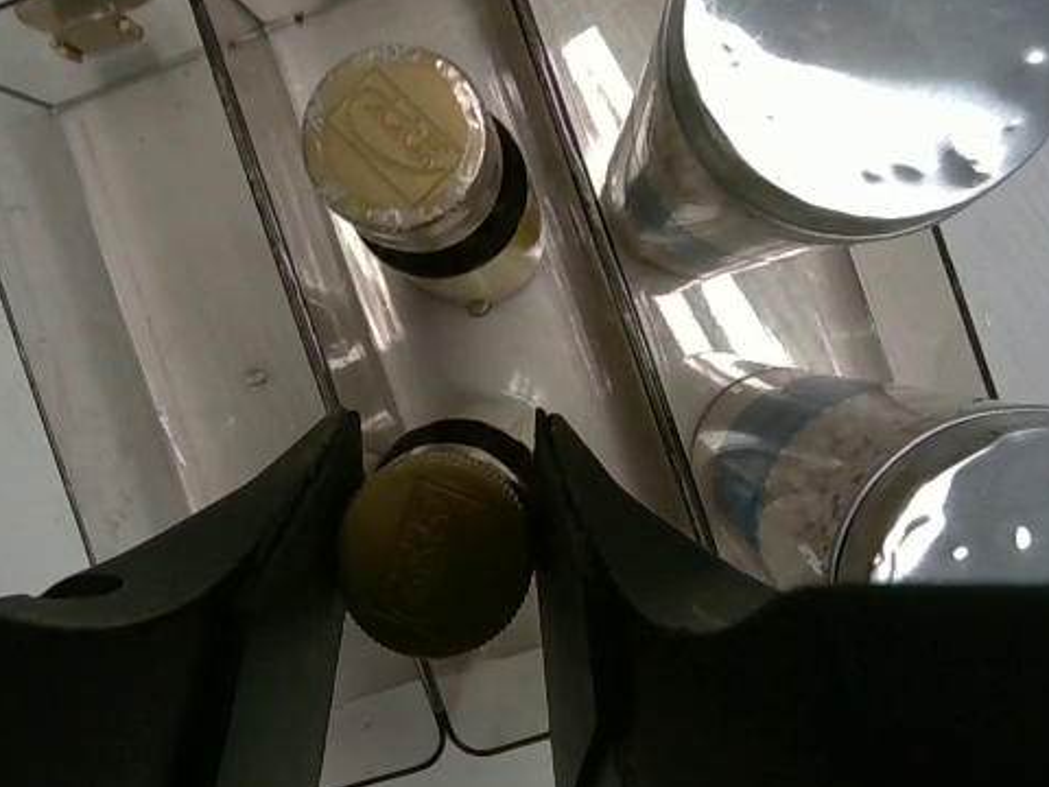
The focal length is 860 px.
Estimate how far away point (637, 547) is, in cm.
8.8
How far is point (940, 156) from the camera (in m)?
0.122
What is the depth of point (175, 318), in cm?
28.8
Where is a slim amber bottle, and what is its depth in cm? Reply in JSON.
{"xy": [433, 556], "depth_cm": 11.4}
